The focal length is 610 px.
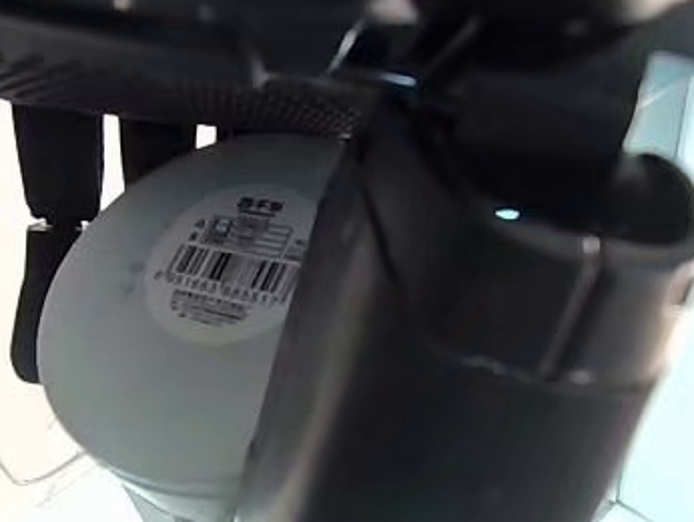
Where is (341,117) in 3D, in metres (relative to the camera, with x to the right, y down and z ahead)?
(-0.001, -0.024, 0.101)

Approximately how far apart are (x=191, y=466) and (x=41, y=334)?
0.137ft

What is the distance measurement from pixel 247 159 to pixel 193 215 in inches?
0.58

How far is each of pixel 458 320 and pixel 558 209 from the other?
0.011m

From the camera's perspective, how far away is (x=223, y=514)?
0.081m

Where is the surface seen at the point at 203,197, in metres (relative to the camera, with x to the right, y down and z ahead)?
(-0.026, -0.011, 0.105)

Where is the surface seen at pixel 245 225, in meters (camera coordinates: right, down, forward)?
(-0.017, -0.006, 0.100)

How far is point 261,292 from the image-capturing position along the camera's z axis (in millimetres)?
94

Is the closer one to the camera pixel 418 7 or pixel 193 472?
pixel 418 7

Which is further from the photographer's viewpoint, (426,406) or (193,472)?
(193,472)

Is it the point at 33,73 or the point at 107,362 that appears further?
the point at 107,362

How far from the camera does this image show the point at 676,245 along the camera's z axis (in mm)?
51

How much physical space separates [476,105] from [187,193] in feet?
0.216

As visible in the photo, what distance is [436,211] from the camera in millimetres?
49

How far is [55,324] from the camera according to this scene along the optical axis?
0.101m

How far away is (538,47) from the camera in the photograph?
0.055 m

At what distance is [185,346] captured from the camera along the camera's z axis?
0.092m

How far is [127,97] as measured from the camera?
85 millimetres

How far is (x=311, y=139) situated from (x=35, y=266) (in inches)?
2.67

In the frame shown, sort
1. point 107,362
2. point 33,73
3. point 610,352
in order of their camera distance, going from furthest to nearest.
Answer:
point 107,362, point 33,73, point 610,352

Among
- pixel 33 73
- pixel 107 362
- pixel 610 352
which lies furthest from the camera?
pixel 107 362

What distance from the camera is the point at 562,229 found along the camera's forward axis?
0.155 feet

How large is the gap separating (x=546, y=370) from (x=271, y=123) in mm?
71
